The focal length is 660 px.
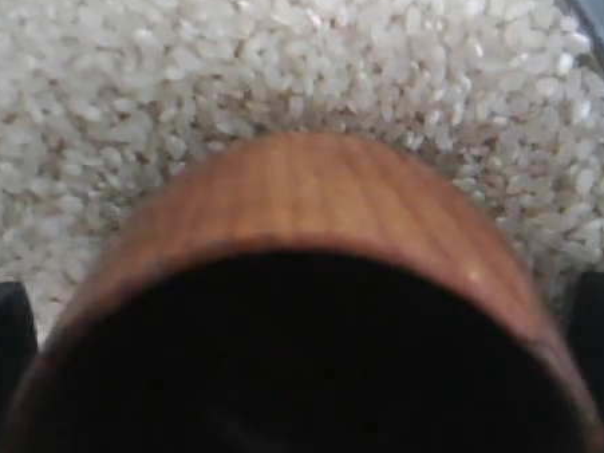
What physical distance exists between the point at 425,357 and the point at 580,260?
32 millimetres

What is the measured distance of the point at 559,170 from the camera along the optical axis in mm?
117

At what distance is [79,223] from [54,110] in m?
0.023

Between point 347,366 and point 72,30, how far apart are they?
81 millimetres

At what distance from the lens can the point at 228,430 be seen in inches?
5.02

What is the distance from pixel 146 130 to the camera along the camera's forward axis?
127 millimetres

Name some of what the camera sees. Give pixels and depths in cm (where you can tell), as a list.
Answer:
- rice (130, 62): 12.1 cm
- wooden cup (306, 209)

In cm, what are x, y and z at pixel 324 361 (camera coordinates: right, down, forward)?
(0.4, 2.5, 12.6)

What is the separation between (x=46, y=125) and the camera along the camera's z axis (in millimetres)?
125

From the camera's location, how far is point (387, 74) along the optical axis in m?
0.120

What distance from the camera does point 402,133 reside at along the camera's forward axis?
0.123m

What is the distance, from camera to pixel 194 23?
0.119 m

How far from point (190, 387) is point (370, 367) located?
0.034m

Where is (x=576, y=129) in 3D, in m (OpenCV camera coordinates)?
(0.048, -0.017, 0.115)

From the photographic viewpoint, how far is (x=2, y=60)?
0.122 m
